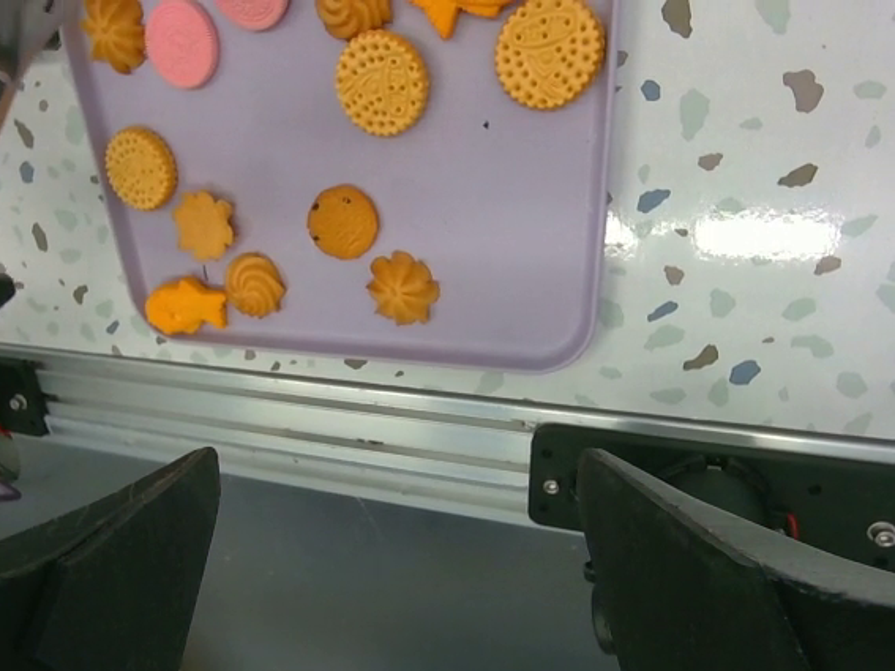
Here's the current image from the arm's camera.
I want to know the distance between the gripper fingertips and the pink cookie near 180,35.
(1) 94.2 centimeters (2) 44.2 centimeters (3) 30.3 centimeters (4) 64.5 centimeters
3
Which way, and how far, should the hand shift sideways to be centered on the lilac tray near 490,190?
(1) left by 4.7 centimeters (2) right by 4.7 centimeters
2
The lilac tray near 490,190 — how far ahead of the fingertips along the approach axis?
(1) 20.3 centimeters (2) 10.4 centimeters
1
